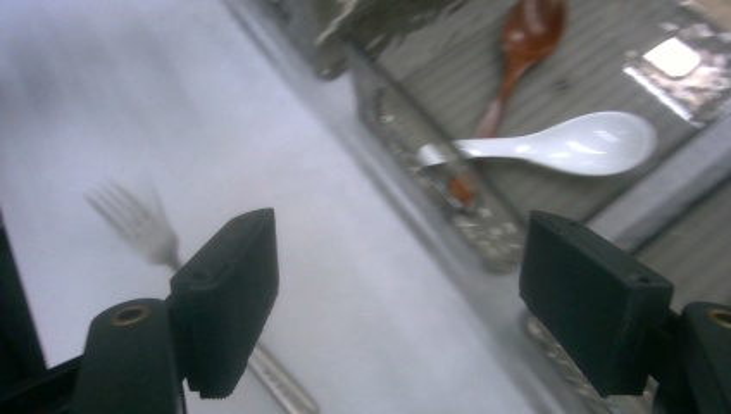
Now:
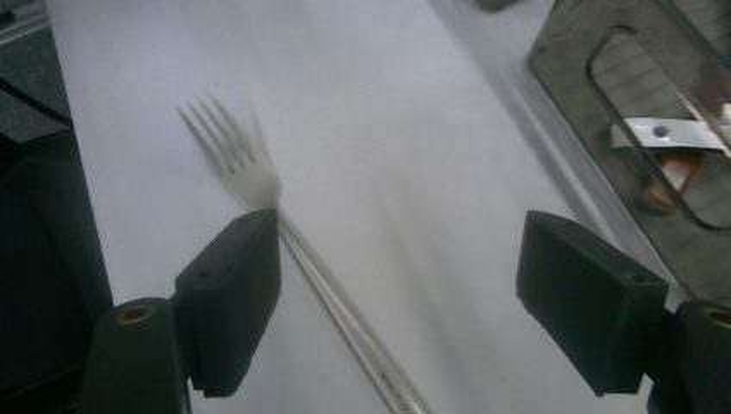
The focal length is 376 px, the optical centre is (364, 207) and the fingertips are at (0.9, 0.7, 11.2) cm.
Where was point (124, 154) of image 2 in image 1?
[47, 237]
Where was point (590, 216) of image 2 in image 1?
[415, 221]
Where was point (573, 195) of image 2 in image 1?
[401, 208]
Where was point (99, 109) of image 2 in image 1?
[24, 204]
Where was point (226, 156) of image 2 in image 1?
[131, 225]
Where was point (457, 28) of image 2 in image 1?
[304, 96]
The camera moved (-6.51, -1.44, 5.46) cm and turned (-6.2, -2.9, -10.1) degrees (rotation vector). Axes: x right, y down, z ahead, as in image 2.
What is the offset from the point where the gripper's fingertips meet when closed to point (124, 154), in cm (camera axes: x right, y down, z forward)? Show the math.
In image 1: (47, 237)
Lens distortion: small
Corrected for the turn = (47, 237) rotated by (6.2, 2.9, 10.1) degrees = (80, 144)
Parallax in x = 80 - 124 = -44 px
Pixels from centre = 80 - 364 = -284 px
Depth = (focal length * move right - pixels from centre * move ahead) / parallax = (376 * (-6.51) - (-284) * 5.46) / (-44) = (-2447.76 - (-1550.64)) / (-44) = -897.12 / (-44) = 20.4 cm
Right of the camera = (x - centre x) * depth / focal length = (124 - 364) * 20.4 / 376 = -13.0 cm
Down from the camera = (y - centre y) * depth / focal length = (154 - 207) * 20.4 / 376 = -2.9 cm
Offset = (right, down, depth) - fingertips = (-13.0, -2.9, 20.4) - (0.9, 0.7, 11.2) = (-13.9, -3.6, 9.2) cm
Between the fingers? no
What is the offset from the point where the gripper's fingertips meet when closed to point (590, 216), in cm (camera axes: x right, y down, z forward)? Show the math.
In image 1: (415, 221)
Lens distortion: small
Corrected for the turn = (415, 221) rotated by (6.2, 2.9, 10.1) degrees = (435, 191)
Parallax in x = 435 - 590 = -155 px
Pixels from centre = 435 - 364 = 71 px
Depth = (focal length * move right - pixels from centre * move ahead) / parallax = (376 * (-6.51) - 71 * 5.46) / (-155) = (-2447.76 - 387.66) / (-155) = -2835.42 / (-155) = 18.3 cm
Right of the camera = (x - centre x) * depth / focal length = (590 - 364) * 18.3 / 376 = 11.0 cm
Down from the camera = (y - centre y) * depth / focal length = (216 - 207) * 18.3 / 376 = 0.4 cm
Offset = (right, down, depth) - fingertips = (11.0, 0.4, 18.3) - (0.9, 0.7, 11.2) = (10.1, -0.3, 7.1) cm
Between the fingers? no
